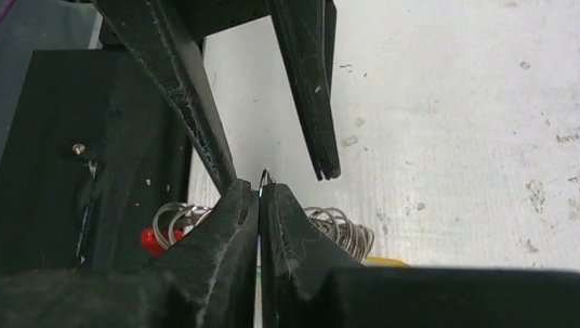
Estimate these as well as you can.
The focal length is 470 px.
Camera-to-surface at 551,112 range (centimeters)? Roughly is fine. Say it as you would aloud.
thirty-three centimetres
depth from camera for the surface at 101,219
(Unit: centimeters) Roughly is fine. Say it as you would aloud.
thirty centimetres
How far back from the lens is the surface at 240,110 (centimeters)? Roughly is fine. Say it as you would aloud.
thirty-four centimetres
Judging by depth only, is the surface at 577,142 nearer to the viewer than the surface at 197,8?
no
